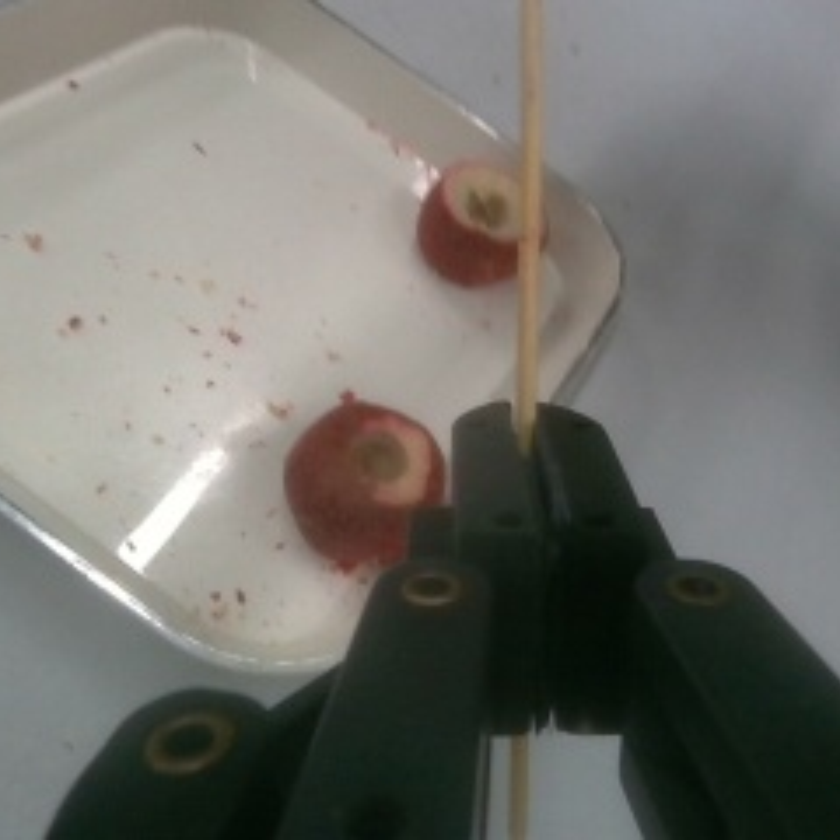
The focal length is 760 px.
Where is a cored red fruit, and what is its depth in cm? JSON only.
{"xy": [362, 467], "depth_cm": 13.6}
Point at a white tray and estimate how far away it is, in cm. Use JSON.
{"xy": [78, 201], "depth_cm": 16.7}
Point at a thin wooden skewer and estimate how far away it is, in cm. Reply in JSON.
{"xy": [526, 428], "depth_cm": 10.7}
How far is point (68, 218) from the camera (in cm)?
16.4
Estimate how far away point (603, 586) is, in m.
0.078
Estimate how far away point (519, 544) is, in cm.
7.9
